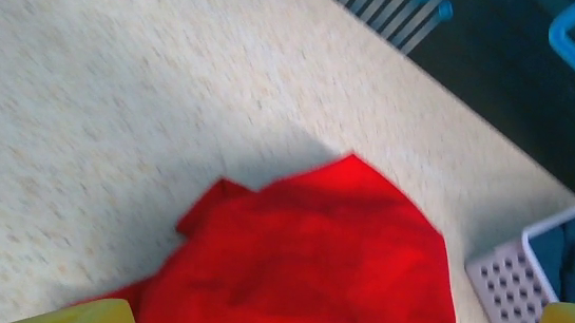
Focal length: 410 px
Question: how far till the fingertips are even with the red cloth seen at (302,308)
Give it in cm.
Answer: 9

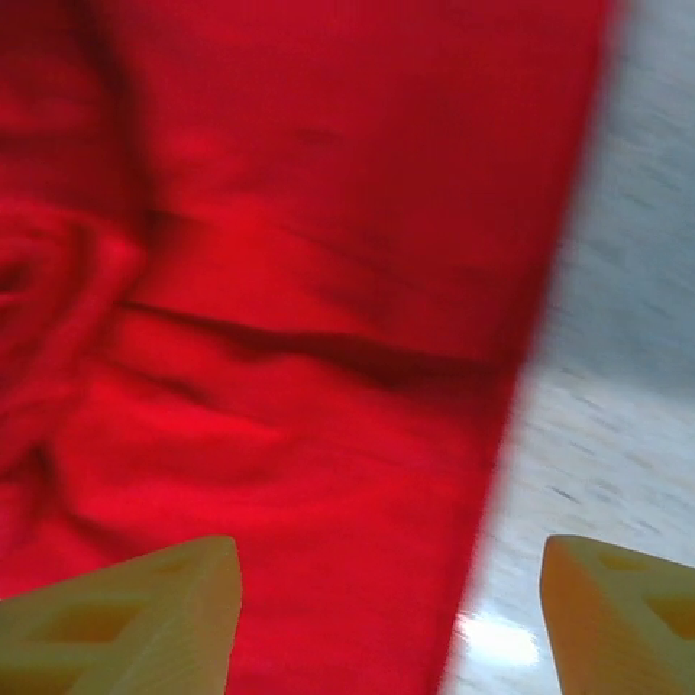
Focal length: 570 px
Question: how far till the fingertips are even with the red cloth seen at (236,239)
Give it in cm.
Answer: 10

